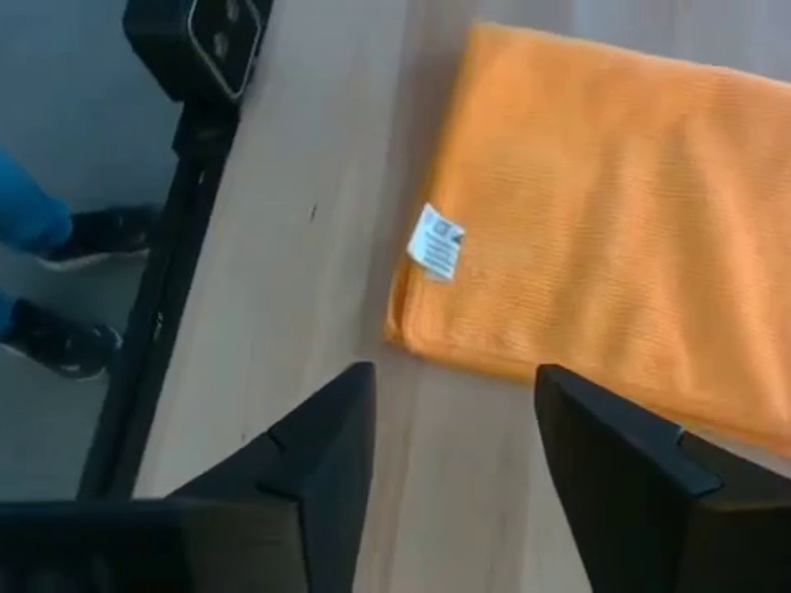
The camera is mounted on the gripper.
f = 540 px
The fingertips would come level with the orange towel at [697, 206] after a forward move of 11.8 cm.
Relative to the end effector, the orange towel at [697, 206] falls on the right.
